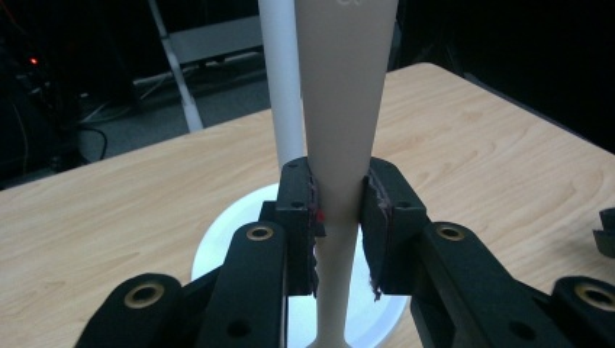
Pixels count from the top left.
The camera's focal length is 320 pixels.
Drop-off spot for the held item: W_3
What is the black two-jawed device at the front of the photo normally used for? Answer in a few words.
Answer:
gripping and holding objects
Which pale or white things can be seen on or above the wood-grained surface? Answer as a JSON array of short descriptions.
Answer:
["pale tapered object", "white upright pole", "white round disc"]
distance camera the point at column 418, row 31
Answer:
1435 mm.
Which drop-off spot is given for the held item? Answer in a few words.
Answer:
W_3
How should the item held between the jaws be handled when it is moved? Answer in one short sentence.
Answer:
Hold it firmly but gently, and move it slowly so it doesn't slip or knock anything.
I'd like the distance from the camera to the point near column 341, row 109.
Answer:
75 mm.
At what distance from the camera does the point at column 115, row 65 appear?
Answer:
1441 mm.
